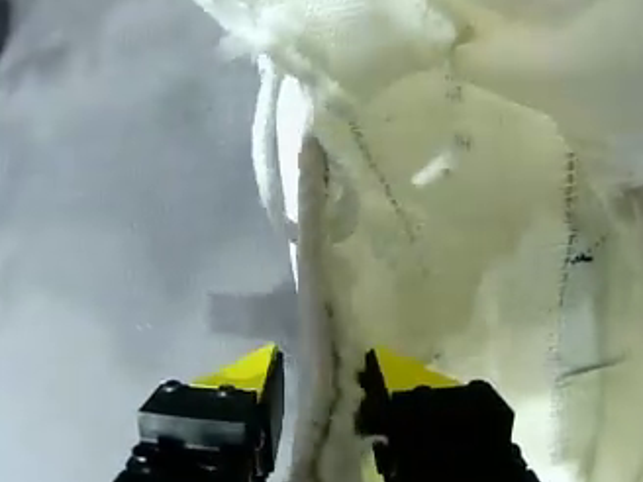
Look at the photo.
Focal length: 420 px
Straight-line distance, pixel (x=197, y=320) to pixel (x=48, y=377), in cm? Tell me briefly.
Between pixel (x=197, y=320) and pixel (x=48, y=377), the distance is 11.5 centimetres.

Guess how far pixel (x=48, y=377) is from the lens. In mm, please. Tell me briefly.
In camera coordinates, pixel (x=48, y=377) has a depth of 189 millimetres.

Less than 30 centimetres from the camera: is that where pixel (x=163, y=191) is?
yes

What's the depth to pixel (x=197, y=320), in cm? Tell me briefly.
From the lens, pixel (x=197, y=320) is about 16.7 centimetres away.

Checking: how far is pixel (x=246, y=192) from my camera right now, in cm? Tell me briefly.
Seen from the camera, pixel (x=246, y=192) lies at a depth of 16.1 centimetres.

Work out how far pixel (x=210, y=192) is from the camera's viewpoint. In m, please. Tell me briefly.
Pixel (x=210, y=192) is at a depth of 0.164 metres.

